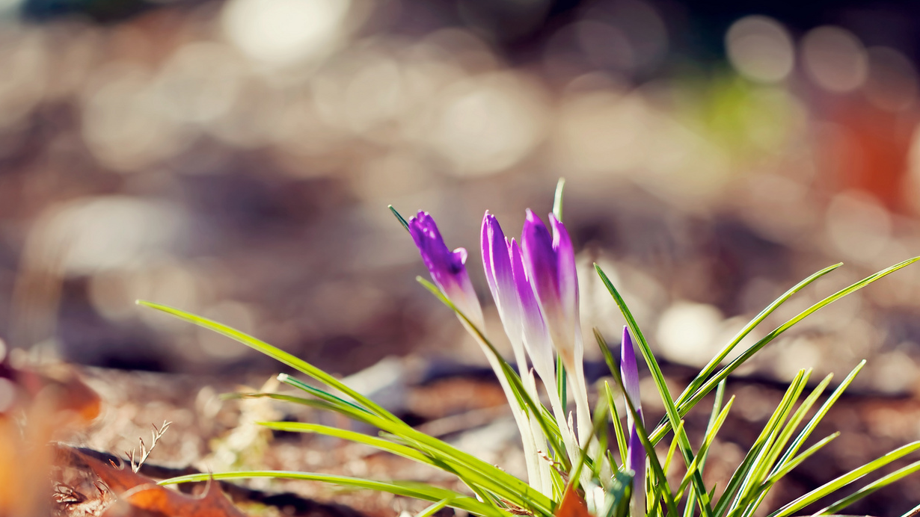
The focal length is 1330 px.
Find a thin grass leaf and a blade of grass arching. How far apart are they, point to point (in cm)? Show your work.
Thin grass leaf: pixel (363, 485), depth ≈ 34.7 cm
Blade of grass arching: pixel (378, 415), depth ≈ 36.2 cm
Offset across the image ≈ 1.9 cm
Depth offset = 36.2 − 34.7 = 1.5 cm
Straight-line distance = √(offset across the image² + depth offset²) = √(1.9² + 1.5²) = 2.4 cm
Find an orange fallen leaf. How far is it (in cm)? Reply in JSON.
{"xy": [175, 505], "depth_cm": 36.9}
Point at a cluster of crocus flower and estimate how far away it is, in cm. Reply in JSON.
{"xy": [533, 332], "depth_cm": 35.1}
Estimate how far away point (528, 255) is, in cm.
34.1
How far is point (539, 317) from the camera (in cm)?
34.9
